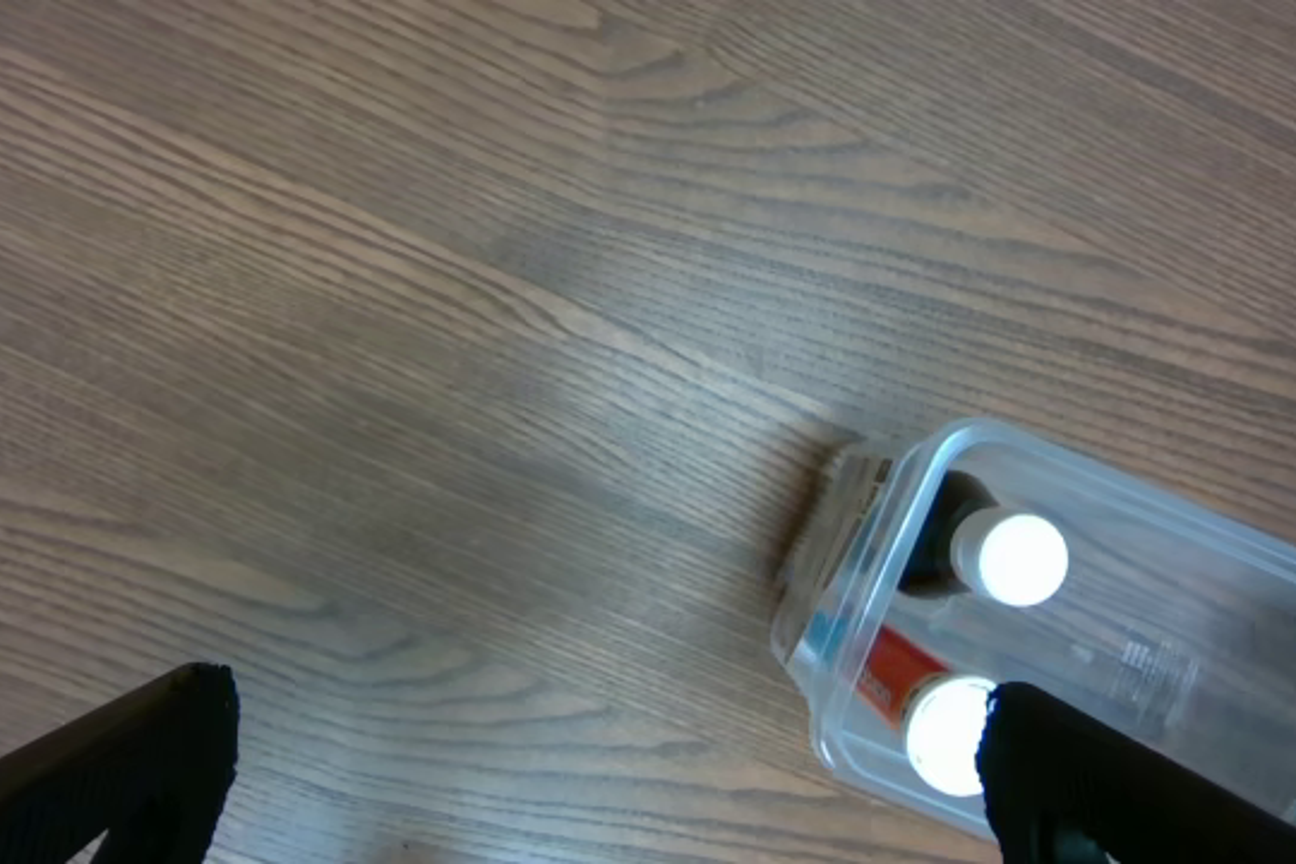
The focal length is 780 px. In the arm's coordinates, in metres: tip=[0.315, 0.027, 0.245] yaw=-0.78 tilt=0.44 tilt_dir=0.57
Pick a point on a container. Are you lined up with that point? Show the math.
Container: pixel (1196, 637)
Spot straight below the gripper: (543, 495)
Offset right in the image ≈ 0.319 m
Offset up in the image ≈ -0.070 m
Image right, in the arm's axes = (cos(yaw), sin(yaw)) = (cos(-0.78), sin(-0.78)) = (0.711, -0.703)
Image up, in the arm's axes = (-sin(yaw), cos(yaw)) = (0.703, 0.711)
Move = offset right · image right + offset up · image up = 0.319 · (0.711, -0.703) + (-0.070) · (0.703, 0.711) = (0.178, -0.274) m
Target = tip + move = (0.315, 0.027) + (0.178, -0.274) = (0.493, -0.247) m
Length of the move = √(0.178² + (-0.274)²) = 0.327 m
Lined up (within 0.02 m)? 0.327 ≥ 0.02, so no
